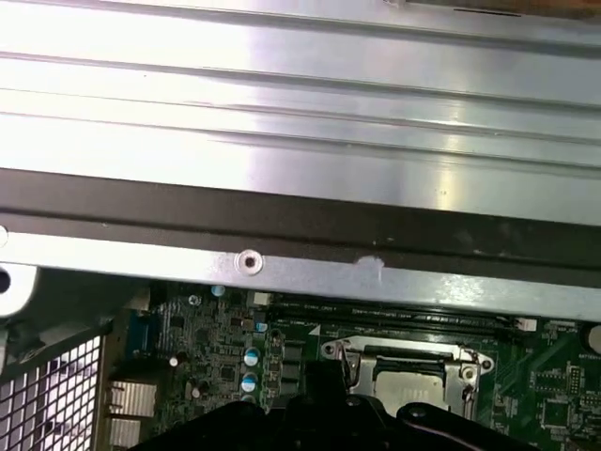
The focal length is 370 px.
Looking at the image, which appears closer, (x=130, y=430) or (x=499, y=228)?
(x=499, y=228)

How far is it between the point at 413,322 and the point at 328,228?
17.1 centimetres

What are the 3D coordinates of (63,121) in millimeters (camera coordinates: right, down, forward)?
(-152, -70, 237)

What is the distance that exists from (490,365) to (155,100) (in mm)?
268

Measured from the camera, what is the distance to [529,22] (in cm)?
24.7

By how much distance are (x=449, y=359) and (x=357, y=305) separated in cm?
6.3

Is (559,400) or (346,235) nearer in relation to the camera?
(346,235)

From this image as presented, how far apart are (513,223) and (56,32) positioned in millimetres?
288

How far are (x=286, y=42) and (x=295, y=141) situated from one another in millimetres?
63

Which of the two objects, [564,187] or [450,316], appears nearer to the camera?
[450,316]

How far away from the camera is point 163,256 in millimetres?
72

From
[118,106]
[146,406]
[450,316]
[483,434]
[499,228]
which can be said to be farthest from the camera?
[118,106]

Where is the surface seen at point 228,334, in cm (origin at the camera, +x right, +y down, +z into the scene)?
(-4.2, 6.2, 22.2)

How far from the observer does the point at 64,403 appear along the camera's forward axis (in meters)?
0.158

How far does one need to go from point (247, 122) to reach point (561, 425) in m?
0.270

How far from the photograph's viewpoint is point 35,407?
0.139 meters

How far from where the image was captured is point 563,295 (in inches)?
2.84

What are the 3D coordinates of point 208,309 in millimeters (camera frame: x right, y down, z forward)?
(-55, 47, 222)

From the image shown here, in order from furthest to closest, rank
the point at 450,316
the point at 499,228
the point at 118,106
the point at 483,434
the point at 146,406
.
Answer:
1. the point at 118,106
2. the point at 450,316
3. the point at 146,406
4. the point at 483,434
5. the point at 499,228

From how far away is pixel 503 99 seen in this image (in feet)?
0.808

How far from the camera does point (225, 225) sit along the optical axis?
0.235ft

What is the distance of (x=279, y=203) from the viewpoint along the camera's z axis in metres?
0.072

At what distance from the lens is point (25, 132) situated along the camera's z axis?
23.7 centimetres
